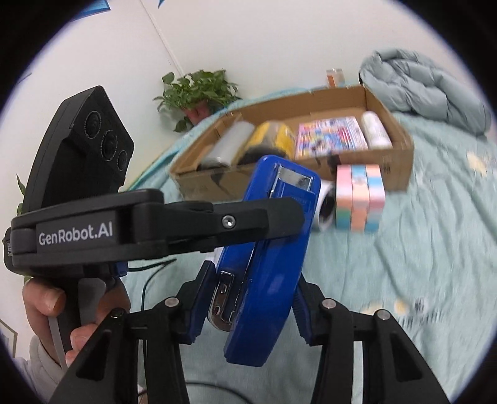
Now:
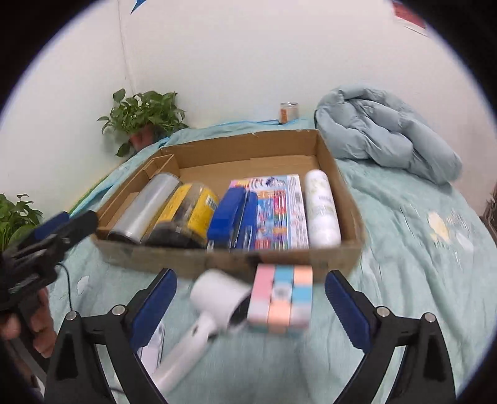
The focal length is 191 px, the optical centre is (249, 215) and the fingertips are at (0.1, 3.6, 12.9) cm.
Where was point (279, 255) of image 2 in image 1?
[353, 156]
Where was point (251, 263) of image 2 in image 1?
[331, 165]
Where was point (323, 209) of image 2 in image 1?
[379, 135]
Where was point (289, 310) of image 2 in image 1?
[367, 191]
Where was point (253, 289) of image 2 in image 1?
[336, 180]
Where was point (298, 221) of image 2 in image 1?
[360, 144]
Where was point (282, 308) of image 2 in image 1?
[362, 190]
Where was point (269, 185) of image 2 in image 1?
[332, 125]
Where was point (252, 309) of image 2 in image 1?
[339, 192]
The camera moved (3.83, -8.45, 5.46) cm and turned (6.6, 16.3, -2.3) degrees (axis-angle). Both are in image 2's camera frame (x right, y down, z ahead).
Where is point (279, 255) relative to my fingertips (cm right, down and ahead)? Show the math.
In image 1: (353, 156)
Lens distortion: too large to triangulate
Depth: about 18.6 cm
Right of the camera = (x - centre x) * depth / focal length = (279 - 249) * 18.6 / 191 = 2.9 cm
Down from the camera = (y - centre y) * depth / focal length = (255 - 215) * 18.6 / 191 = 3.9 cm
From the fingertips = (right, down, depth) - fingertips = (2.9, 3.9, 18.6) - (0.1, 3.6, 12.9) = (2.8, 0.3, 5.7) cm
Between the fingers? no
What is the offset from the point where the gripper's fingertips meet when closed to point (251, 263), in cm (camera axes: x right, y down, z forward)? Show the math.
In image 1: (331, 165)
Lens distortion: too large to triangulate
Depth: about 20.3 cm
Right of the camera: about 0.1 cm
Down from the camera: about 5.3 cm
From the fingertips = (right, down, depth) - fingertips = (0.1, 5.3, 20.3) - (0.1, 3.6, 12.9) = (0.0, 1.7, 7.4) cm
Between the fingers? no
